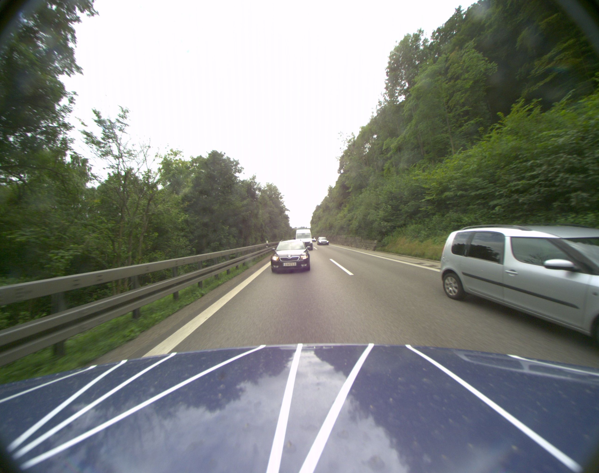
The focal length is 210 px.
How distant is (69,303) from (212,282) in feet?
16.2

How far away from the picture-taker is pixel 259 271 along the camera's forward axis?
10.8 metres

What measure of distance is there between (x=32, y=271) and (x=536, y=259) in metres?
15.9

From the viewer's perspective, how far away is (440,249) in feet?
17.3

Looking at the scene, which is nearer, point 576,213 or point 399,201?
point 576,213

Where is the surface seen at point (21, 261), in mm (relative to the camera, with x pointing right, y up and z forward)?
(-12029, -962, 9077)

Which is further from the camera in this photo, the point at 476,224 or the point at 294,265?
the point at 476,224

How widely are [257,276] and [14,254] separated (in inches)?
367

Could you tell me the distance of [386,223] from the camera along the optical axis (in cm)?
1850

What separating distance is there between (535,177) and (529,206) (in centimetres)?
173

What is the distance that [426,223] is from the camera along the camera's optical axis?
51.3 ft

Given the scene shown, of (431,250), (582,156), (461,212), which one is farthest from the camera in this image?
(461,212)

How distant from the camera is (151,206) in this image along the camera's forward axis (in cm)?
1211

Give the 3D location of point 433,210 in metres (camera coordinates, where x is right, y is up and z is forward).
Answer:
(9.96, 2.17, 15.80)

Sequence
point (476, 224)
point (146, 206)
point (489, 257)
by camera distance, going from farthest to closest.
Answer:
point (146, 206)
point (476, 224)
point (489, 257)

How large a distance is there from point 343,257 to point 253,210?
57.5ft

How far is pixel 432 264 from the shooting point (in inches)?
212

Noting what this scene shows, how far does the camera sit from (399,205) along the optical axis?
62.3 feet

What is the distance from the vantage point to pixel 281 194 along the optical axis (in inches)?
2973

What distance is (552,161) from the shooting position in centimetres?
888

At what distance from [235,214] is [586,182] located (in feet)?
93.0

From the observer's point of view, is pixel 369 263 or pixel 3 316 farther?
pixel 369 263

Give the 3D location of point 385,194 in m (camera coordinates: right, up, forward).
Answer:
(8.40, 4.37, 20.86)
